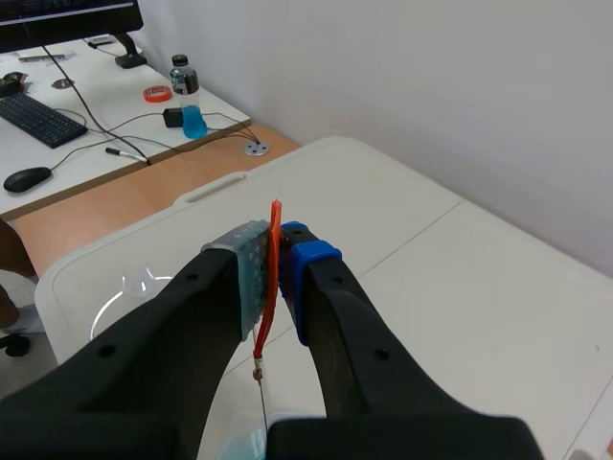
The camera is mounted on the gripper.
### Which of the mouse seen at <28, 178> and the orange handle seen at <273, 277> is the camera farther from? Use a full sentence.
Looking at the mouse seen at <28, 178> and the orange handle seen at <273, 277>, the one further back is the mouse.

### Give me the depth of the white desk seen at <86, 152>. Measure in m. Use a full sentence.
The white desk seen at <86, 152> appears at a camera distance of 1.013 m.

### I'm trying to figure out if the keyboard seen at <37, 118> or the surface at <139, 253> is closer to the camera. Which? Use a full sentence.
Of the keyboard seen at <37, 118> and the surface at <139, 253>, the shallower in depth is the surface at <139, 253>.

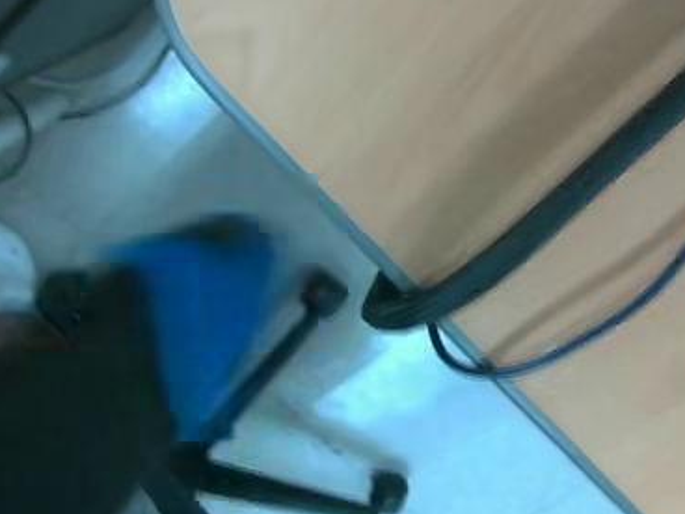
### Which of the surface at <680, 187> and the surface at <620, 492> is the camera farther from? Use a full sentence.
Looking at the surface at <680, 187> and the surface at <620, 492>, the one further back is the surface at <620, 492>.

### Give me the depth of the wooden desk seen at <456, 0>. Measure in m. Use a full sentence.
The wooden desk seen at <456, 0> appears at a camera distance of 0.260 m.

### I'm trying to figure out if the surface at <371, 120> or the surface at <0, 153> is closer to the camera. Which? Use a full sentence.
Of the surface at <371, 120> and the surface at <0, 153>, the shallower in depth is the surface at <371, 120>.

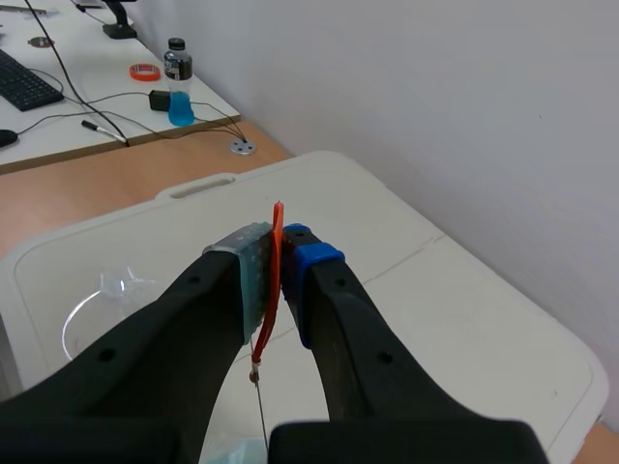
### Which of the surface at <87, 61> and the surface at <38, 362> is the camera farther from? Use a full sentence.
Looking at the surface at <87, 61> and the surface at <38, 362>, the one further back is the surface at <87, 61>.

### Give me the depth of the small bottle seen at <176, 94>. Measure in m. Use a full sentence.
The small bottle seen at <176, 94> appears at a camera distance of 0.996 m.

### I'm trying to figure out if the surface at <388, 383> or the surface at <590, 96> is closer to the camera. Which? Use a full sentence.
Of the surface at <388, 383> and the surface at <590, 96>, the shallower in depth is the surface at <388, 383>.

